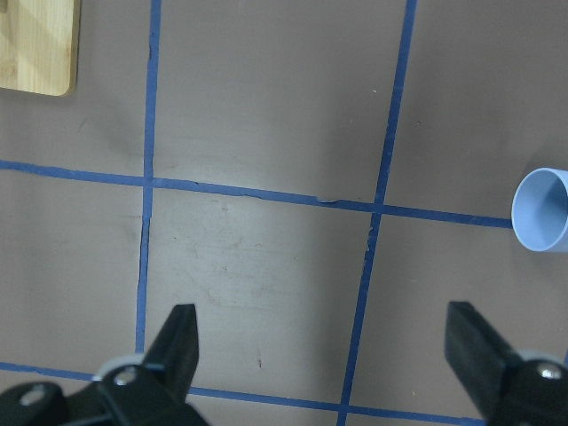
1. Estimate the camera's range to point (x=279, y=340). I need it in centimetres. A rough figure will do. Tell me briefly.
That's 45 cm.
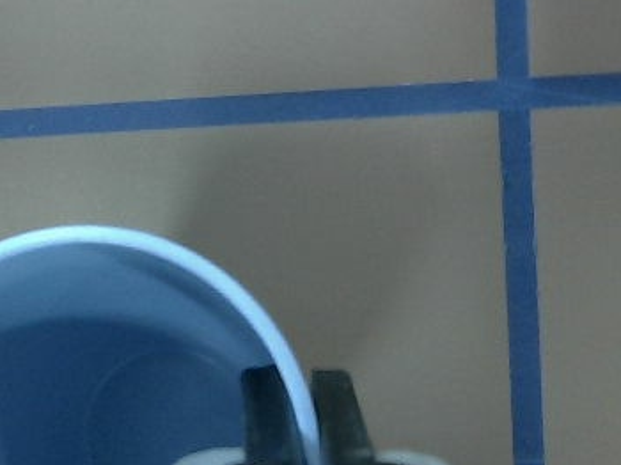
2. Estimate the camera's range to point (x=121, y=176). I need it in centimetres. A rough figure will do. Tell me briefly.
That's 28 cm.
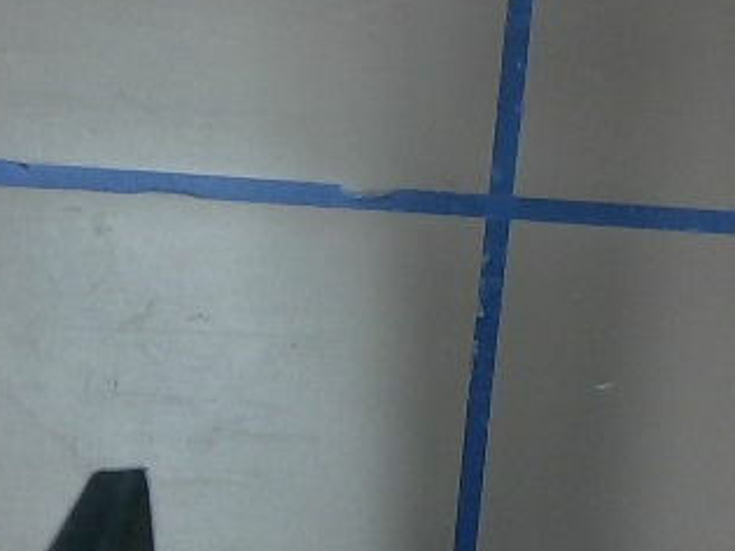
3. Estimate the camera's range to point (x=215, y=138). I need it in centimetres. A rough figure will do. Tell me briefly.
That's 43 cm.
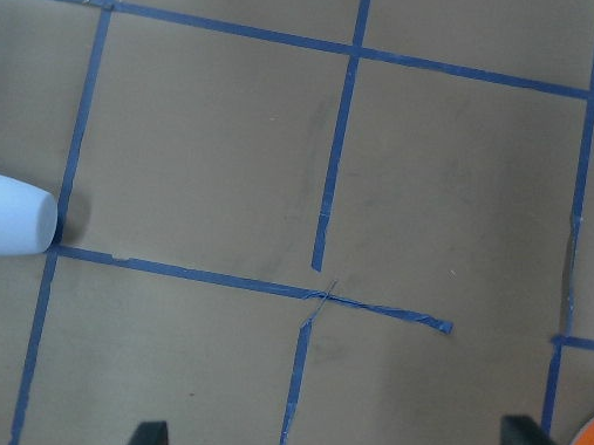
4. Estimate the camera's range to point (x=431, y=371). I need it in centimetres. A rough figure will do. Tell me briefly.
That's 51 cm.
